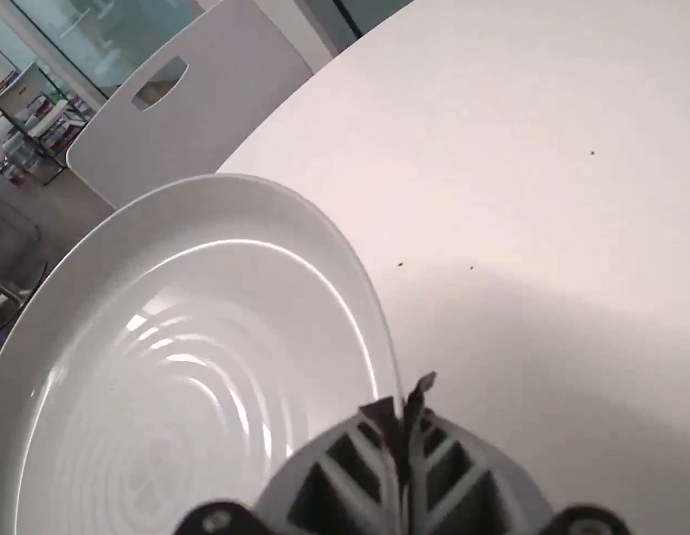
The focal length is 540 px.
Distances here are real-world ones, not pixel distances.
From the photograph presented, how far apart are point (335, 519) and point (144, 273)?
141 mm

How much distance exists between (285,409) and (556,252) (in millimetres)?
166

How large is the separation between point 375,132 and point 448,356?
23.9 cm

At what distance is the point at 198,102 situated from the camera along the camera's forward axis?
0.974 meters

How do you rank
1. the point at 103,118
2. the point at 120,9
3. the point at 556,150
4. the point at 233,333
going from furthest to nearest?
the point at 120,9
the point at 103,118
the point at 556,150
the point at 233,333

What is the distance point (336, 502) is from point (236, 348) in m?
0.090

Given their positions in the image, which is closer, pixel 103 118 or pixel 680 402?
pixel 680 402

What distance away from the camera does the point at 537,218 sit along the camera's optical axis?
27.7 centimetres

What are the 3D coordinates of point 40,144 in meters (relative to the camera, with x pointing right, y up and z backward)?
(-2.607, 1.049, -4.505)

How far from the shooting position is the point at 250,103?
1017 mm

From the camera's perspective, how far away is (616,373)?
0.659ft

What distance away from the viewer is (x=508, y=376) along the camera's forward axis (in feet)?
0.752

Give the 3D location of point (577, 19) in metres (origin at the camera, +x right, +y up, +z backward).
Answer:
(0.172, 0.188, -0.373)

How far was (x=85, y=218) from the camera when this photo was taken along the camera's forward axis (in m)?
3.555

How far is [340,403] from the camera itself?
0.145m

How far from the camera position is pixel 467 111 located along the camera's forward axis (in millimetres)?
380

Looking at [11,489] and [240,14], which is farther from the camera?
[240,14]

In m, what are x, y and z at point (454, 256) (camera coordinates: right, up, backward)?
(0.061, 0.007, -0.297)

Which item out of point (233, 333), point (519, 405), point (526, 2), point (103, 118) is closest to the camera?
point (233, 333)

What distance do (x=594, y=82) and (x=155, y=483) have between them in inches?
12.77

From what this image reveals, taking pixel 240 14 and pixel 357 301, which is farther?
pixel 240 14

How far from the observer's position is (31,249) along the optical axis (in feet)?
12.718

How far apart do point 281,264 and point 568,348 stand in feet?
0.433
